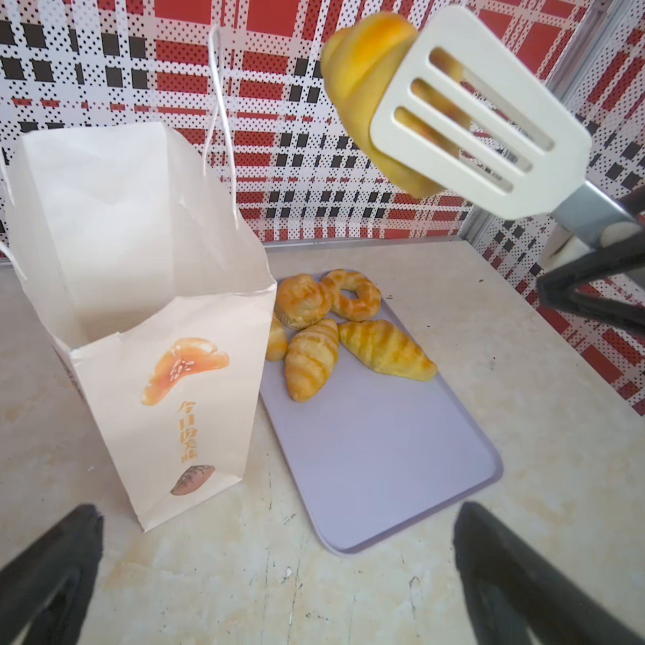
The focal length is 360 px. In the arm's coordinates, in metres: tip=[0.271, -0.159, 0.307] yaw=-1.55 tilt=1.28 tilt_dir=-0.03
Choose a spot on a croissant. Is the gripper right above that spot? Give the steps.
Croissant: at (386, 350)
Going straight down, the gripper lands: below the picture
Error right in the picture ≈ 0.196 m
Error up in the picture ≈ 0.301 m
Picture right, in the arm's axes = (cos(yaw), sin(yaw)) = (cos(-1.55), sin(-1.55)) = (0.021, -1.000)
Picture up, in the arm's axes = (-sin(yaw), cos(yaw)) = (1.000, 0.021)
Move = error right · picture right + error up · picture up = 0.196 · (0.021, -1.000) + 0.301 · (1.000, 0.021) = (0.305, -0.190) m
New position = tip + move = (0.271, -0.159) + (0.305, -0.190) = (0.576, -0.349) m
Distance to move = √(0.305² + (-0.190)²) = 0.359 m
Lined up (within 0.02 m)? 0.359 ≥ 0.02, so no
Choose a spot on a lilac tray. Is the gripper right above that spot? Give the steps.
Lilac tray: at (389, 453)
Going straight down, the gripper lands: below the picture
Error right in the picture ≈ 0.189 m
Error up in the picture ≈ 0.181 m
Picture right, in the arm's axes = (cos(yaw), sin(yaw)) = (cos(-1.55), sin(-1.55)) = (0.021, -1.000)
Picture up, in the arm's axes = (-sin(yaw), cos(yaw)) = (1.000, 0.021)
Move = error right · picture right + error up · picture up = 0.189 · (0.021, -1.000) + 0.181 · (1.000, 0.021) = (0.185, -0.185) m
New position = tip + move = (0.271, -0.159) + (0.185, -0.185) = (0.456, -0.344) m
Distance to move = √(0.185² + (-0.185)²) = 0.262 m
Lined up (within 0.02 m)? 0.262 ≥ 0.02, so no
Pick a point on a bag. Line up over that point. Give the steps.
Bag: at (135, 253)
Going straight down, the gripper lands: below the picture
Error right in the picture ≈ -0.125 m
Error up in the picture ≈ 0.288 m
Picture right, in the arm's axes = (cos(yaw), sin(yaw)) = (cos(-1.55), sin(-1.55)) = (0.021, -1.000)
Picture up, in the arm's axes = (-sin(yaw), cos(yaw)) = (1.000, 0.021)
Move = error right · picture right + error up · picture up = -0.125 · (0.021, -1.000) + 0.288 · (1.000, 0.021) = (0.285, 0.131) m
New position = tip + move = (0.271, -0.159) + (0.285, 0.131) = (0.556, -0.028) m
Distance to move = √(0.285² + 0.131²) = 0.314 m
Lined up before the move (within 0.02 m)? 0.314 ≥ 0.02, so no
